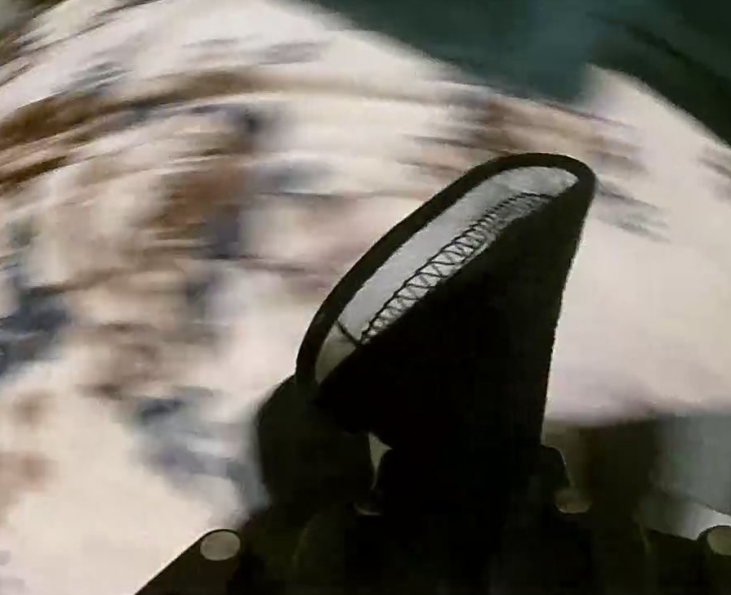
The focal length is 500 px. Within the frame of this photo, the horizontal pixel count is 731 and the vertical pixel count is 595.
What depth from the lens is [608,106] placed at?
378mm

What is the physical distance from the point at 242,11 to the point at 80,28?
0.20 meters

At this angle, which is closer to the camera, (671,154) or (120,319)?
(120,319)

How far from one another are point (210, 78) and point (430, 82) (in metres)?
0.18

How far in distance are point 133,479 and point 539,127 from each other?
36.7 cm

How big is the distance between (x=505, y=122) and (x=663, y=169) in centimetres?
14.0

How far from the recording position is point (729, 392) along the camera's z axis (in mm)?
255

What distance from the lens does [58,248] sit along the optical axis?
29.7 centimetres

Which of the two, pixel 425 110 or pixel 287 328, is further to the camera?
pixel 425 110

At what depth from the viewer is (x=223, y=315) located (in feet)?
0.92

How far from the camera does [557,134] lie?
0.35m

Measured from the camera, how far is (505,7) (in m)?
0.36

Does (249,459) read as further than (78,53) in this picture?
No

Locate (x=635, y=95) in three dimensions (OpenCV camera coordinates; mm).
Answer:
(247, -192, 390)

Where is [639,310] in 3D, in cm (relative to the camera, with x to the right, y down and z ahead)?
(17.5, 1.0, 28.4)

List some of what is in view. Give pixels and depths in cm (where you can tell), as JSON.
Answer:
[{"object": "white cloth", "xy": [135, 176], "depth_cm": 32.5}, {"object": "white zigzag-stitched band", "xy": [460, 246]}]

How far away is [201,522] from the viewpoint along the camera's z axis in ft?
0.74

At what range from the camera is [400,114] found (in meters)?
0.36
